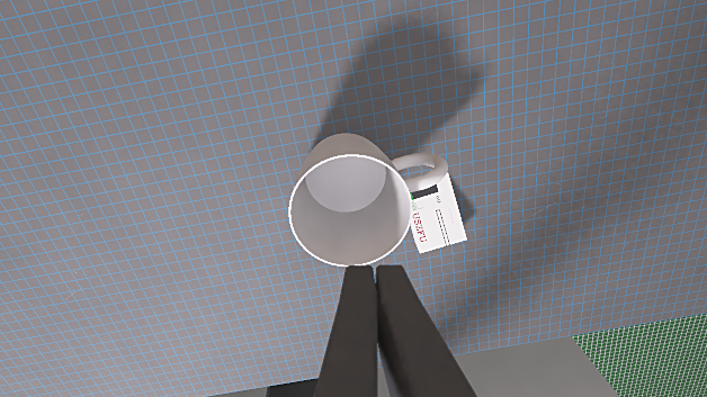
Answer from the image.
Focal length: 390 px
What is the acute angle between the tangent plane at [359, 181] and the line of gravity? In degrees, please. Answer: 90
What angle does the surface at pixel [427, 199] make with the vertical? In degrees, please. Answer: 70
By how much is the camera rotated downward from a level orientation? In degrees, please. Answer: 67
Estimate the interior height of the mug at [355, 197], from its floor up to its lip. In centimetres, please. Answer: 7.9
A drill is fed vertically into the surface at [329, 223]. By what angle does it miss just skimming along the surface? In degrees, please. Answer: 6
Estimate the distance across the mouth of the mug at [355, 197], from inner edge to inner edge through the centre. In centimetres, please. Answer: 8.1
